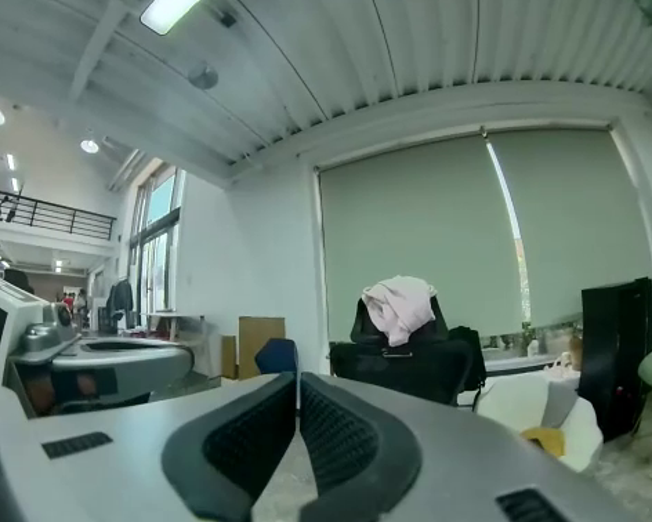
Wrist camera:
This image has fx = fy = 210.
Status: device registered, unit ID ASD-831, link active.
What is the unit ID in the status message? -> ASD-831
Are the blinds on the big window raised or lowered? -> Lowered
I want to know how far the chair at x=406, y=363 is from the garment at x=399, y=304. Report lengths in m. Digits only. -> 0.22
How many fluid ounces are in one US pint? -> There are 16 US fluid ounces in one US pint.
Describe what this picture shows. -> A wide-angle view of a bright, white-walled indoor space with a high ceiling, a large window covered by green blinds, several chairs, and dark gripper jaws in the foreground.
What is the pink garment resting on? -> The pink garment is draped over the back of a black office chair.
